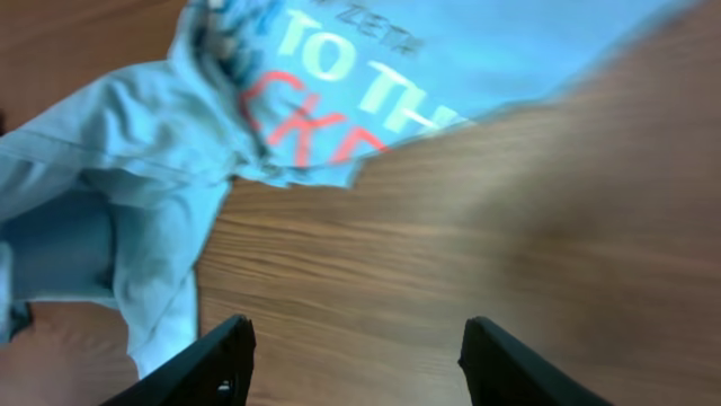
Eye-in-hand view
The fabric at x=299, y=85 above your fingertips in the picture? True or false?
True
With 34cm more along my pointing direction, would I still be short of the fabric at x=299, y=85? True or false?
False
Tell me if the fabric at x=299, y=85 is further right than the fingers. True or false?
False
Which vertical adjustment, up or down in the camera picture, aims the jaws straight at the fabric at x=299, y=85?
Up
